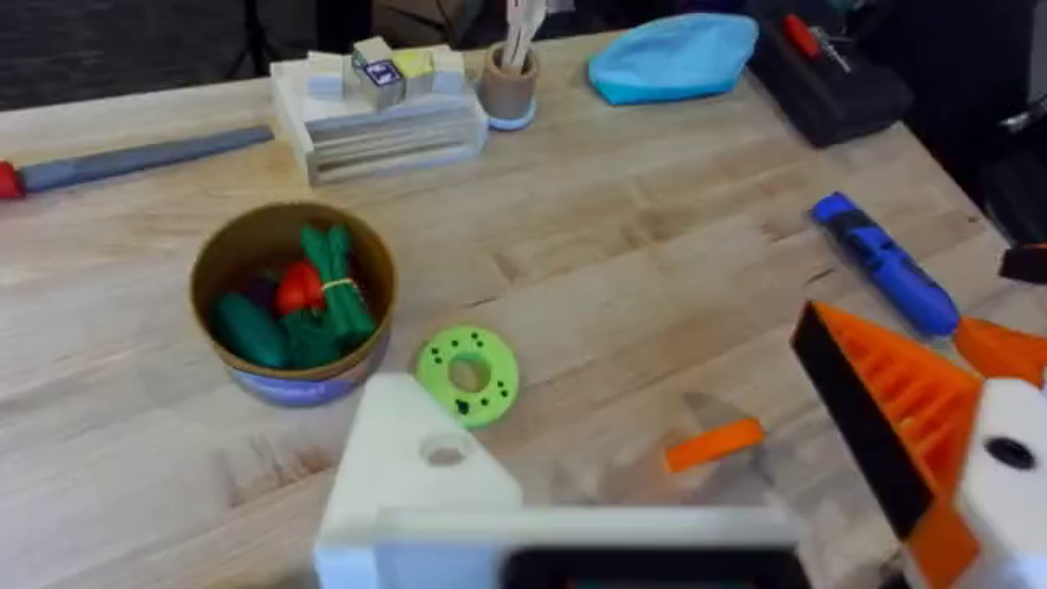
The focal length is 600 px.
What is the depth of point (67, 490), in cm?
40.8
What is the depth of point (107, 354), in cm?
45.5
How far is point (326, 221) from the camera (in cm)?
45.8
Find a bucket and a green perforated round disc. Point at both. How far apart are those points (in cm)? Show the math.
Bucket: at (256, 242), depth ~ 45.5 cm
Green perforated round disc: at (463, 342), depth ~ 51.4 cm
Difference in the image plane ~ 17.3 cm
Depth difference = 51.4 - 45.5 = 5.9 cm
Straight-line distance = sqrt(difference in the image plane**2 + depth difference**2) = sqrt(17.3**2 + 5.9**2) = 18.3 cm
